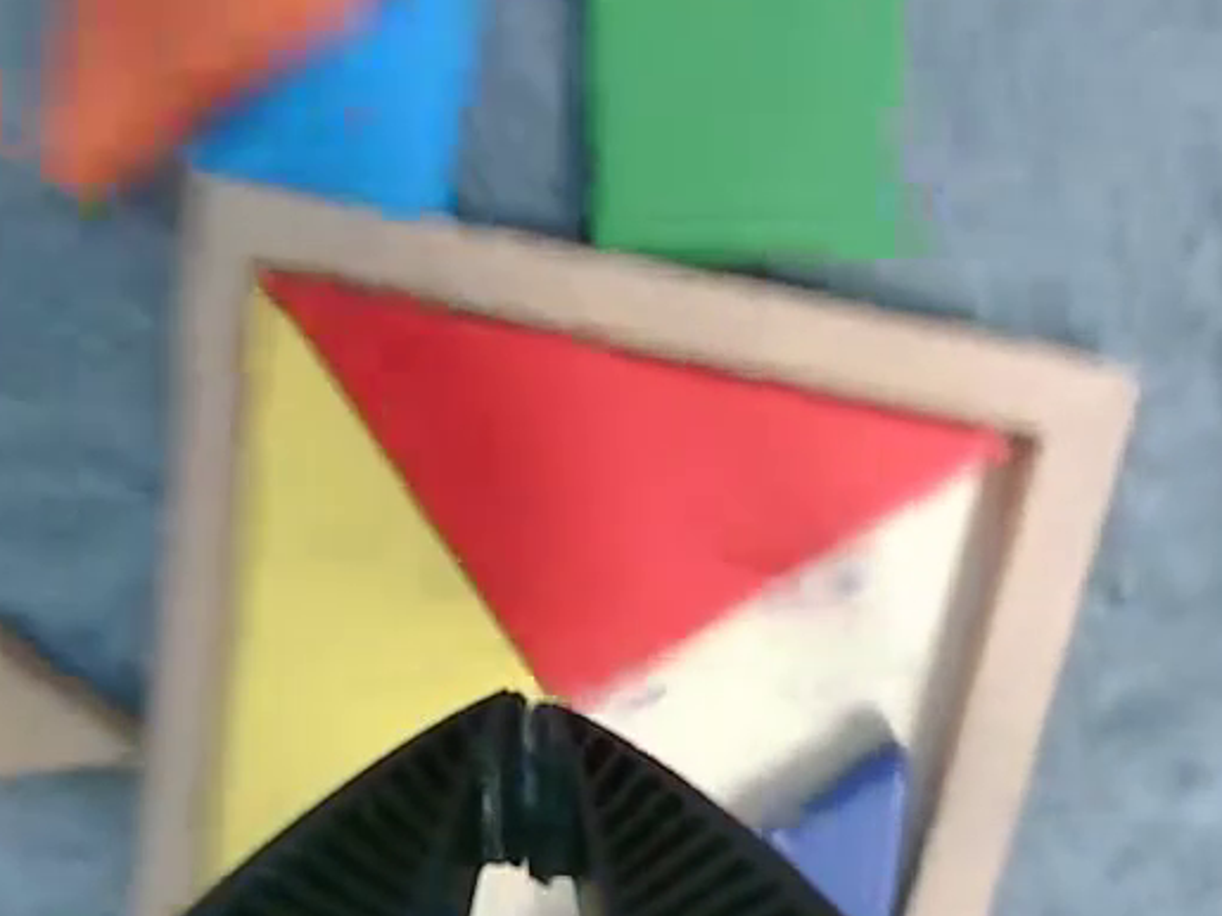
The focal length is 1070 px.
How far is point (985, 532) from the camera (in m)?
0.138
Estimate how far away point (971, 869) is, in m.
0.143
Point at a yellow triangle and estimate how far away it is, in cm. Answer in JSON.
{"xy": [323, 634], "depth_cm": 15.1}
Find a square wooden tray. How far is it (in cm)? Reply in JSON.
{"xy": [646, 304], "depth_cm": 13.4}
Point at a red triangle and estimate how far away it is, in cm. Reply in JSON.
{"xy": [620, 499], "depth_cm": 13.9}
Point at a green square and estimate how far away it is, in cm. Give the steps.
Location: (746, 96)
Opposite edges: (587, 109), (895, 109)
Span in the image = 895 − 587 = 308 px
Physical span ≈ 3.6 cm
Depth = focal length × physical span / span in the image = 1070 × 3.6 / 308 = 12.5 cm
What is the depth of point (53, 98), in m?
0.138
